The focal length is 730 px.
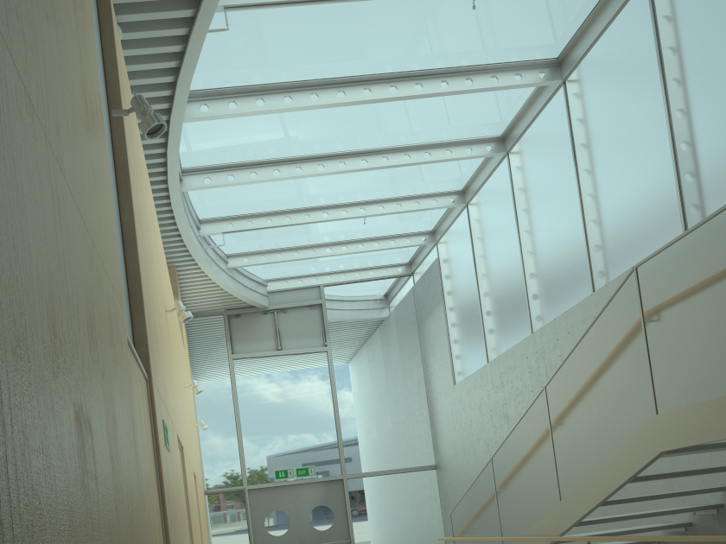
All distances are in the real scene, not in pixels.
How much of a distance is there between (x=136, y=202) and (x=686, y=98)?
5.26m

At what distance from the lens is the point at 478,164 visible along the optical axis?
39.2ft

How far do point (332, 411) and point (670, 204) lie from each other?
8606 mm

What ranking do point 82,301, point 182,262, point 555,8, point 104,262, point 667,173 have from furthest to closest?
point 182,262 → point 555,8 → point 667,173 → point 104,262 → point 82,301

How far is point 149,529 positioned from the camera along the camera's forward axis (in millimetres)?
2803

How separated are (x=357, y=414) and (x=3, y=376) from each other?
14.0m

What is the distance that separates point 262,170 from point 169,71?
3148 millimetres

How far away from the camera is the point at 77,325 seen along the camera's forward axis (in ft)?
5.38

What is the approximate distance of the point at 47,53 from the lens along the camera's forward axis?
1816 millimetres

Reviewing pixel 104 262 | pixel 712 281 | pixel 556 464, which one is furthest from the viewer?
pixel 556 464

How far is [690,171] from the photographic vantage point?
7212 mm

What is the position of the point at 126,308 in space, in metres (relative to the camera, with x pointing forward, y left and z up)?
(3.62, 1.14, -0.17)

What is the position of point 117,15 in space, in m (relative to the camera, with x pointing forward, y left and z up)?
(6.42, 1.90, 1.90)

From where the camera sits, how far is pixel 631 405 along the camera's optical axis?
5.13 metres

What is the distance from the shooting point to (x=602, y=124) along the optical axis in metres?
8.73

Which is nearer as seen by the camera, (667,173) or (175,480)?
(175,480)

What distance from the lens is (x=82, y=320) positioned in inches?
67.8

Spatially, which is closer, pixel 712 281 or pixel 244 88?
pixel 712 281

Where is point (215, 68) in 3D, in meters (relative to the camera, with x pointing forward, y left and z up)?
(8.27, 1.50, 1.96)

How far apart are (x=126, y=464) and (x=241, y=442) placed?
12308mm

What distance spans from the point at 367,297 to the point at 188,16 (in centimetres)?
929

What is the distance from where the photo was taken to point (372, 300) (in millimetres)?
15582

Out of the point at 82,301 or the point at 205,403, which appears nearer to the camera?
the point at 82,301
